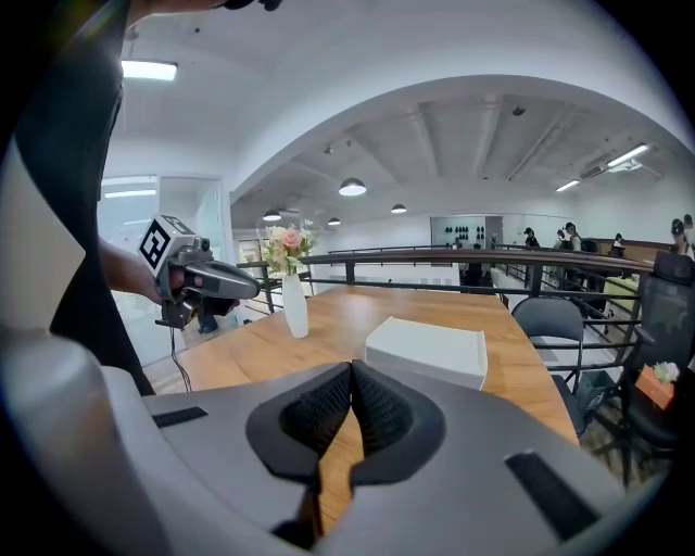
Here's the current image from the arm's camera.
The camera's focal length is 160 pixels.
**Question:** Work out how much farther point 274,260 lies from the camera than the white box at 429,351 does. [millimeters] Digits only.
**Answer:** 103

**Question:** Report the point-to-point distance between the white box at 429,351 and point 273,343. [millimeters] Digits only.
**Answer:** 478

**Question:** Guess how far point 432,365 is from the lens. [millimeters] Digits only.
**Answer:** 284

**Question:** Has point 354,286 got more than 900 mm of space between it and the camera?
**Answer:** Yep.

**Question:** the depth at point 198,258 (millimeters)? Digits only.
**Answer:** 208

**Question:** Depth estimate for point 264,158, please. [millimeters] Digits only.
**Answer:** 1651

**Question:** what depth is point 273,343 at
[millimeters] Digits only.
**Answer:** 510

